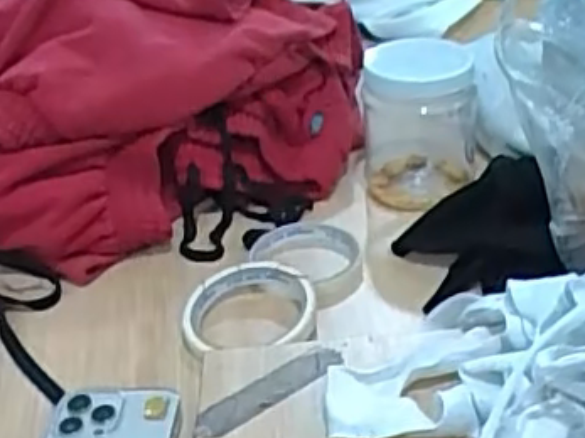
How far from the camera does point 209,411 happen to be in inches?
22.67

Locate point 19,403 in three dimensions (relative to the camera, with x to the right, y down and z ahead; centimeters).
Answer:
(-17.9, 12.1, 66.0)

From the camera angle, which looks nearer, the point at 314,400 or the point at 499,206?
the point at 314,400

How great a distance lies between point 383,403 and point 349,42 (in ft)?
1.335

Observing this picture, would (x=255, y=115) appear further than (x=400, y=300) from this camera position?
Yes

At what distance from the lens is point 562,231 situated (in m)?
0.671

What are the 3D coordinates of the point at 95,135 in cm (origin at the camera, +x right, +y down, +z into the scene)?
(-15.4, -6.6, 77.7)

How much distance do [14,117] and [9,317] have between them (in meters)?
0.155

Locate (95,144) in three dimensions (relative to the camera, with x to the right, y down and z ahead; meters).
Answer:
(-0.154, -0.059, 0.778)

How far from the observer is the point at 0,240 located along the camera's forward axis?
2.493 ft

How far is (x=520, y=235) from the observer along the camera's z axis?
0.727 meters

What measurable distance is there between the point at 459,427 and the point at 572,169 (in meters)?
0.191

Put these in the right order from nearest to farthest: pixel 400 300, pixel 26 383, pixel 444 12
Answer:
pixel 26 383 → pixel 400 300 → pixel 444 12

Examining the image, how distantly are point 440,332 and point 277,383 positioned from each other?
112 millimetres

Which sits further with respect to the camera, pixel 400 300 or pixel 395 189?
pixel 395 189

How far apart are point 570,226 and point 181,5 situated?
0.383 meters

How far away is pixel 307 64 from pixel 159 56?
0.139 meters

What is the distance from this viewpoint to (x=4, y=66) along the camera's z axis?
806mm

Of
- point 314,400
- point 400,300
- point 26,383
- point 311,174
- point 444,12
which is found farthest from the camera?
point 444,12

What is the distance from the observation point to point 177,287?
0.760m

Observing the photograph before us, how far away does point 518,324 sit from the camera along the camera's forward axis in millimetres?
561

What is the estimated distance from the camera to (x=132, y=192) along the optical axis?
0.788 metres

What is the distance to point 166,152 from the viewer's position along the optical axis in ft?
2.662
